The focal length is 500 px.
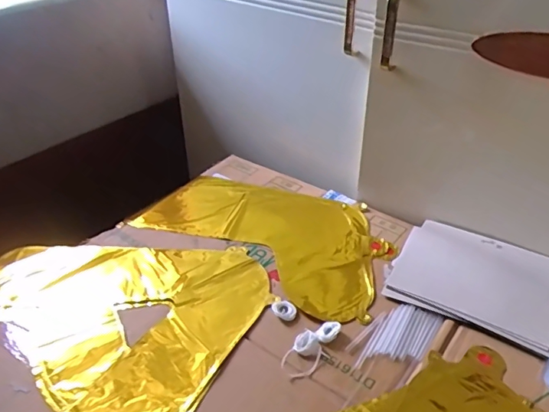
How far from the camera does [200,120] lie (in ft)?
3.904

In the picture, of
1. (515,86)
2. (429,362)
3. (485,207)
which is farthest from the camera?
(485,207)

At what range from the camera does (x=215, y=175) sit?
90.1 centimetres

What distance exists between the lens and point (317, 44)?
4.423 ft

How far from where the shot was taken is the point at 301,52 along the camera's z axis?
133.0cm

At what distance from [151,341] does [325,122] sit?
91.1 centimetres

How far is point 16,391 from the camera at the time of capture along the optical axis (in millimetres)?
532

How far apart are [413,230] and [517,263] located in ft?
0.484

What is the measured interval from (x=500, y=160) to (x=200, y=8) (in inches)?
30.09

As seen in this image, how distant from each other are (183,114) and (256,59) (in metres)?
0.247

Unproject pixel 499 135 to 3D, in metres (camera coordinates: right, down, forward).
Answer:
(0.306, -0.095, 0.679)

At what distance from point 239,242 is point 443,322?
0.300m

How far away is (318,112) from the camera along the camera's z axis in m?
1.343

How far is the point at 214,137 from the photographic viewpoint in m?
1.234

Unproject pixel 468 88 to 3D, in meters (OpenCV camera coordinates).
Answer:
(0.260, -0.157, 0.667)

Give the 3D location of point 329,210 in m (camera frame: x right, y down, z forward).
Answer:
(0.088, 0.008, 0.790)

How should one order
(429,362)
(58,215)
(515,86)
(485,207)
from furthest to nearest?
1. (58,215)
2. (485,207)
3. (515,86)
4. (429,362)

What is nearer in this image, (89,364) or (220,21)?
(89,364)

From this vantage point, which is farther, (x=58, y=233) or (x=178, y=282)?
(x=58, y=233)

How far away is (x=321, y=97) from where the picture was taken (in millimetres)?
1341

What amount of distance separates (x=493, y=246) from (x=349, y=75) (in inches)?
31.17

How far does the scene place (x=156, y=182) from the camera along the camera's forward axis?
4.204 ft

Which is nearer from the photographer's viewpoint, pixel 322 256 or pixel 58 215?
pixel 322 256
